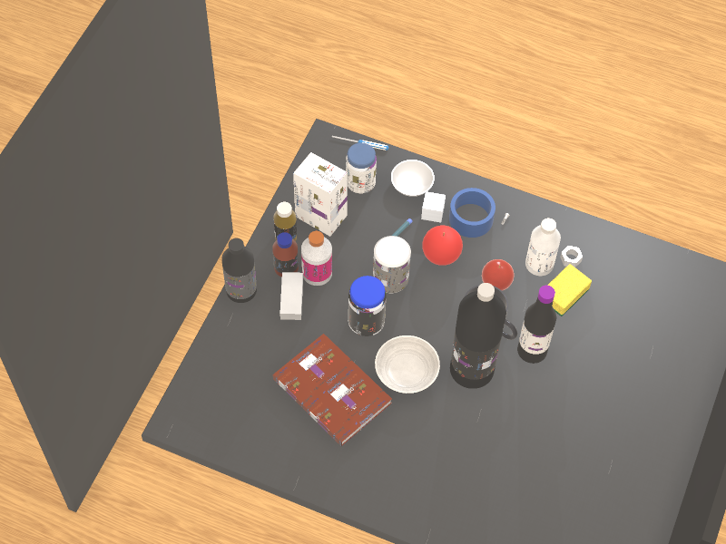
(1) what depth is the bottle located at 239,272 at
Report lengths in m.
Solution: 2.75
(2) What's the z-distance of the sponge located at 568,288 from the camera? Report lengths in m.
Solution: 2.84
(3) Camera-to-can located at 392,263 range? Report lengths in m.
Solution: 2.78
